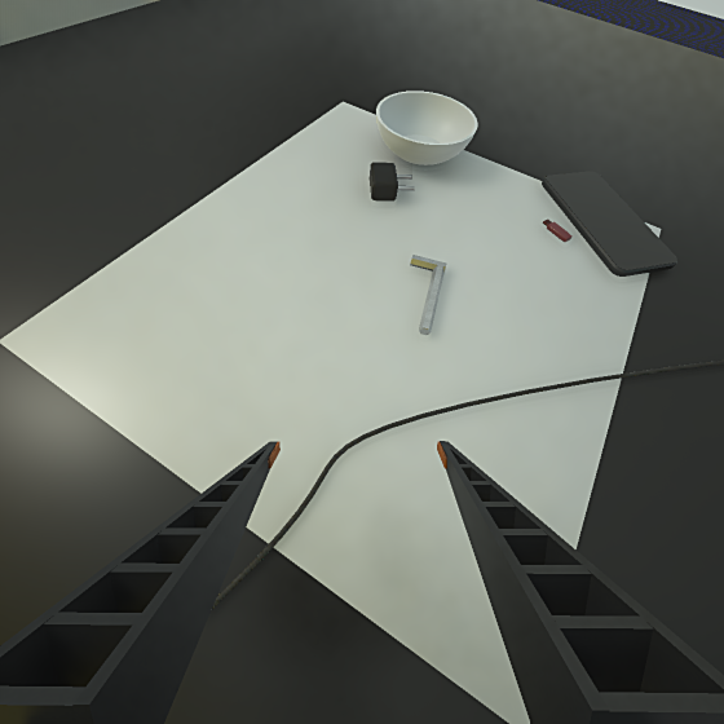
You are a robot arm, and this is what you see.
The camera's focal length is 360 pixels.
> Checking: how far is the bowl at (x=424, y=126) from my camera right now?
roughly 434 mm
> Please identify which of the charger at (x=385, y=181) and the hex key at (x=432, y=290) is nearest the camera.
the hex key
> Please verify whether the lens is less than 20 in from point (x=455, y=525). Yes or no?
yes
